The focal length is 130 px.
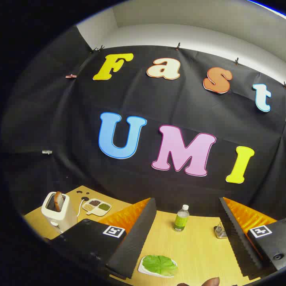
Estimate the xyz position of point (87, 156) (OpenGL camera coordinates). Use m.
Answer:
(-0.433, -0.107, -0.919)

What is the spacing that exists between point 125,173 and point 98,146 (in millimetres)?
280

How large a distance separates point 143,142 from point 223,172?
1.777 feet

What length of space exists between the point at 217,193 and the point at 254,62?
133.9cm

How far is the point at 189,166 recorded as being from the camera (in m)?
0.720

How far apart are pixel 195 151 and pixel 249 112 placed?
1.567ft

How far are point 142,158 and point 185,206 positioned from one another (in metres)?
0.409

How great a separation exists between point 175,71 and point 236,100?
467 millimetres

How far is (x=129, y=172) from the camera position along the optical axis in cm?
82.6

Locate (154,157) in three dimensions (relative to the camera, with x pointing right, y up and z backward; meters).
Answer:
(0.066, -0.101, -0.774)

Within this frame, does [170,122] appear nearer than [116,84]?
Yes

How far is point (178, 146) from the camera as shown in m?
0.732

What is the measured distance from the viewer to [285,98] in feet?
1.641

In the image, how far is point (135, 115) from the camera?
2.625ft

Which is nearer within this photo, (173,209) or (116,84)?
(173,209)

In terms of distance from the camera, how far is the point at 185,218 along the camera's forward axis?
1.621 ft

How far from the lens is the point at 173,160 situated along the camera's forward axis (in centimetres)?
74.5

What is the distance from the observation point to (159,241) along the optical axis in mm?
450

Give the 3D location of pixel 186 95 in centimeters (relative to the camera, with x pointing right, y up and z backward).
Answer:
(24.4, 34.1, -71.8)

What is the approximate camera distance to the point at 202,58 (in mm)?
694
